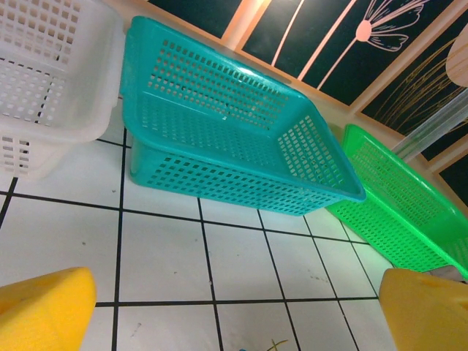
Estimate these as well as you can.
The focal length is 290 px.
- Set the gripper width for the tile located at [163, 256]: how wide is it? Report lengths in mm.
- Approx. 93 millimetres
- Estimate the real-world distance between the tile located at [163, 256] and the teal basket located at [223, 133]. Report lengths in mm.
- Approx. 271 millimetres
